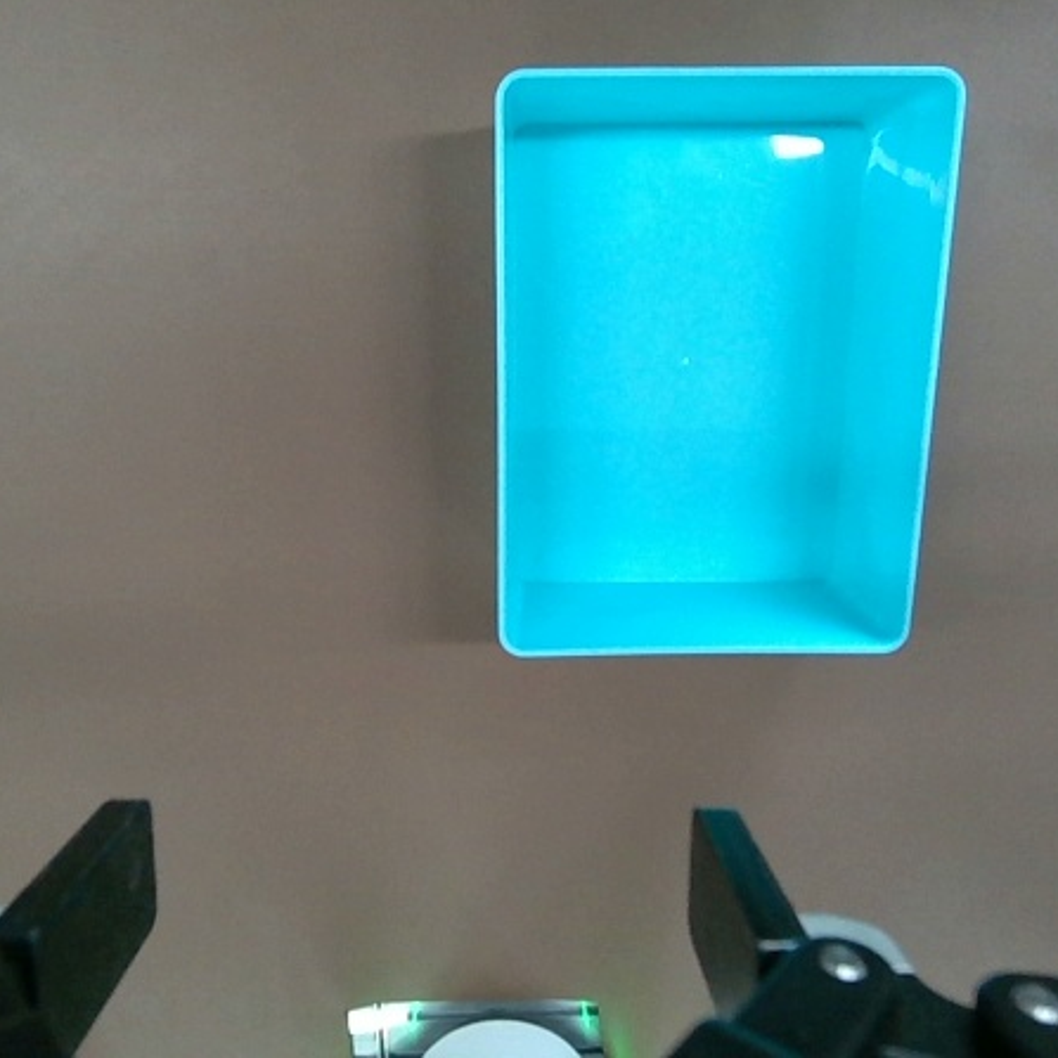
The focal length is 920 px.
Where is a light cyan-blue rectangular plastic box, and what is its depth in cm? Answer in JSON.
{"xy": [725, 240], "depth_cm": 57.9}
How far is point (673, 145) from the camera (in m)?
0.566
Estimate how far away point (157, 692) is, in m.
0.651
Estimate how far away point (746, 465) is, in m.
0.612
